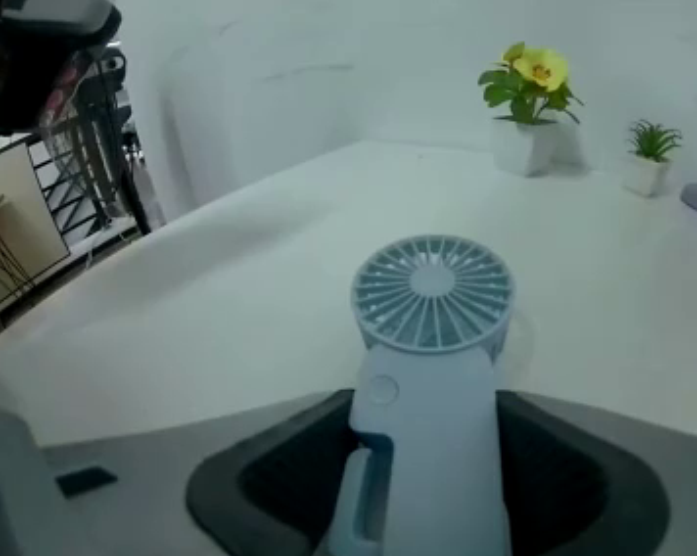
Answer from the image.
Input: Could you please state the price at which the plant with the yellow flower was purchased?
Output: The photo cannot show its price.
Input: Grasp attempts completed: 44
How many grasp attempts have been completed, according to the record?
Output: 44 grasp attempts
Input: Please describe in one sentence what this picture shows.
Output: A black gripper holds a pale blue handheld fan over a white surface, with two small potted plants standing near the wall in the background.
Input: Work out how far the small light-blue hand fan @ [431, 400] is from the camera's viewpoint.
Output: Somewhere near 9.1 cm.
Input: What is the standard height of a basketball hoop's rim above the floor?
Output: 10 feet (about 3.05 metres)
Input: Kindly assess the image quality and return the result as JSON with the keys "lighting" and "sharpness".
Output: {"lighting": "somewhat dim, with a cool tint", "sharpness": "slightly soft"}
